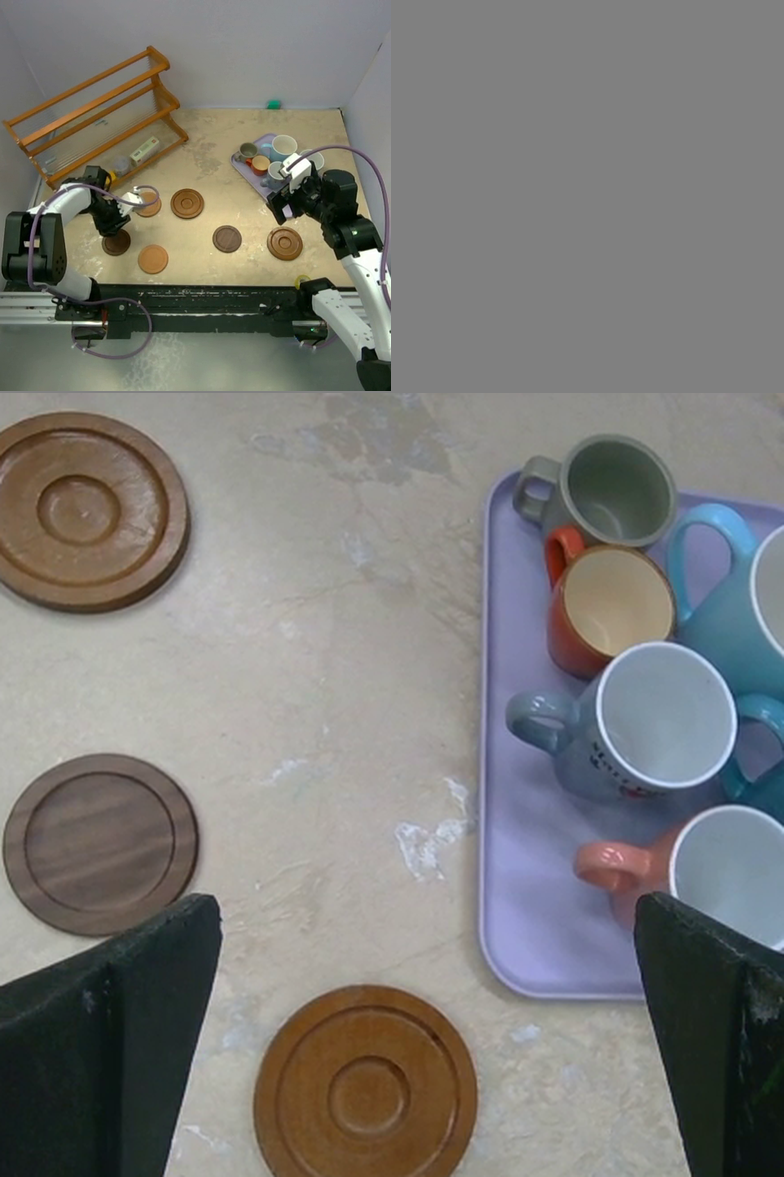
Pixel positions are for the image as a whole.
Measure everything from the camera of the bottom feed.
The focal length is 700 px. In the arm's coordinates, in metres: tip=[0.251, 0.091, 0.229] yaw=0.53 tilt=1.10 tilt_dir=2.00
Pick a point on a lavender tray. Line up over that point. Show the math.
Lavender tray: at (536, 911)
Going straight down, the gripper lands at: (351, 943)
Gap right in the image ≈ 0.099 m
Gap up in the image ≈ 0.016 m
Image right, in the arm's axes = (cos(yaw), sin(yaw)) = (cos(0.53), sin(0.53)) = (0.863, 0.506)
Image up, in the arm's axes = (-sin(yaw), cos(yaw)) = (-0.506, 0.863)
Move = gap right × image right + gap up × image up = 0.099 × (0.863, 0.506) + 0.016 × (-0.506, 0.863) = (0.077, 0.064) m
Goal = tip + move = (0.251, 0.091) + (0.077, 0.064) = (0.328, 0.155) m
Distance to move = √(0.077² + 0.064²) = 0.100 m
Already lined up (within 0.02 m)? 0.100 ≥ 0.02, so no
